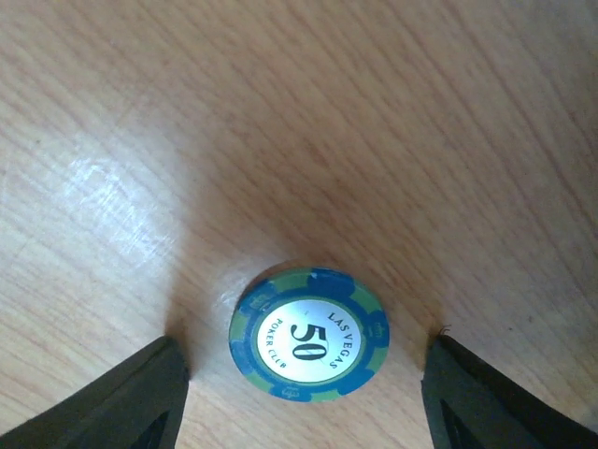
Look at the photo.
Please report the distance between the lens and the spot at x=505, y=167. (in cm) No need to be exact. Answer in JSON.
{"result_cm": 8}
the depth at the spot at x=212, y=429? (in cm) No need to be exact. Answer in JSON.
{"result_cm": 11}
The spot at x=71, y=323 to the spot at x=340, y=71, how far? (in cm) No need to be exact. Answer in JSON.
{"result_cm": 9}
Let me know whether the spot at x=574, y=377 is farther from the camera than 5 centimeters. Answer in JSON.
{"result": true}
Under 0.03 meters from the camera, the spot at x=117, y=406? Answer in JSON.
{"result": false}
